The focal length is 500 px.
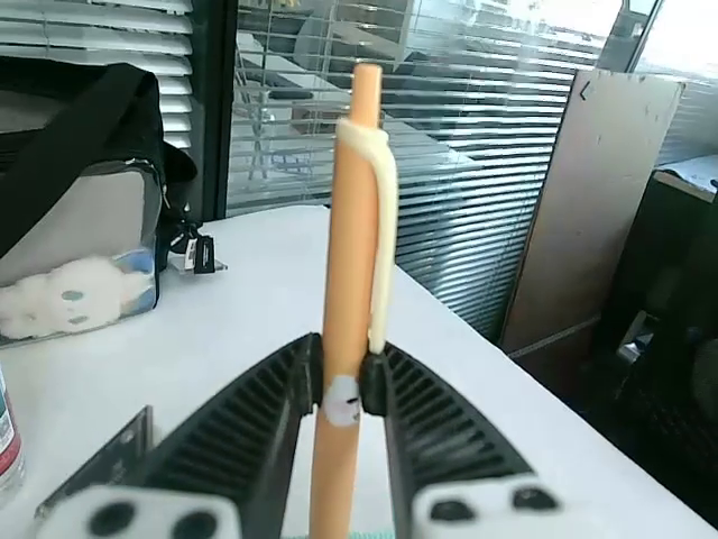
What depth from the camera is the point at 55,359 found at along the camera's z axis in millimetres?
451

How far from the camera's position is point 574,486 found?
0.448 metres

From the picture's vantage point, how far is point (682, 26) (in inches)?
45.29

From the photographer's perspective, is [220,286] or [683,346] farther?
[683,346]

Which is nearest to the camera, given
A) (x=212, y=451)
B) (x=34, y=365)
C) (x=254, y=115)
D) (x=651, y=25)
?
(x=212, y=451)

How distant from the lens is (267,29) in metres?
0.649

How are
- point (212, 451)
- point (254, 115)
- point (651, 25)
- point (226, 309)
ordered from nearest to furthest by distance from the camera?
point (212, 451)
point (226, 309)
point (254, 115)
point (651, 25)

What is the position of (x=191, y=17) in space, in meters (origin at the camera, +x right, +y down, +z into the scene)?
(-0.207, -0.290, 0.585)

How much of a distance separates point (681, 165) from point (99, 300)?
5.066ft

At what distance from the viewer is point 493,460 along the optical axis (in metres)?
0.091

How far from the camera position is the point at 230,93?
63.5 cm

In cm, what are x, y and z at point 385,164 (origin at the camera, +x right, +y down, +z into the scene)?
(0.3, -2.5, 11.8)

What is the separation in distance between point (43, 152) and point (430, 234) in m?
0.768

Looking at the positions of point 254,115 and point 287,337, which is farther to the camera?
point 254,115

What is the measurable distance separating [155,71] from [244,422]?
0.597m

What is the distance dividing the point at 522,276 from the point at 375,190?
1138 mm

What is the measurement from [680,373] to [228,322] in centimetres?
67.4

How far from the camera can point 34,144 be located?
359 mm

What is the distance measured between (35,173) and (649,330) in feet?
5.791

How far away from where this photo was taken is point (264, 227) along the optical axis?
72.4 cm

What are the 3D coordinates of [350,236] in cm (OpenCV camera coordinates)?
(-0.5, -0.8, 12.3)

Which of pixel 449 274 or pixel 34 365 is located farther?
pixel 449 274

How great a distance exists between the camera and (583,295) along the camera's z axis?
141.8 cm
